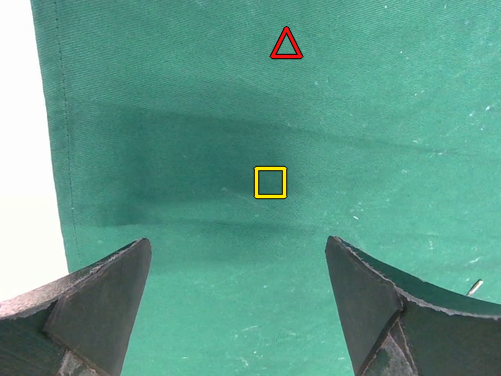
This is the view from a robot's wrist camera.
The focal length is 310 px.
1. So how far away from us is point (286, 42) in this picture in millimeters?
129 mm.
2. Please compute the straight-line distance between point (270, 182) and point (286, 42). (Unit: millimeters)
68 mm.
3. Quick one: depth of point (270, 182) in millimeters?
164 mm.
